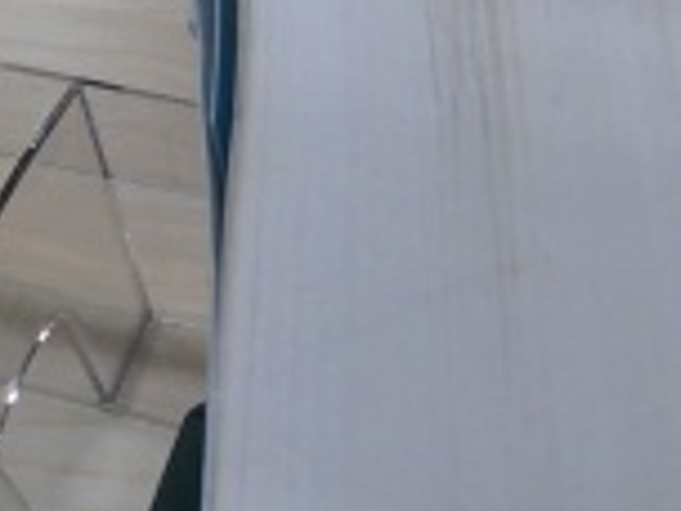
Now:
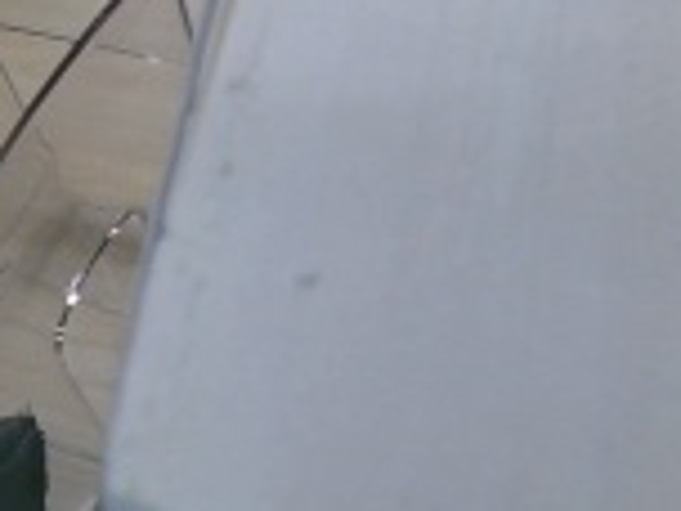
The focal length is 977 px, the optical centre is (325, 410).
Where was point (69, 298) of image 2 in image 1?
[8, 396]
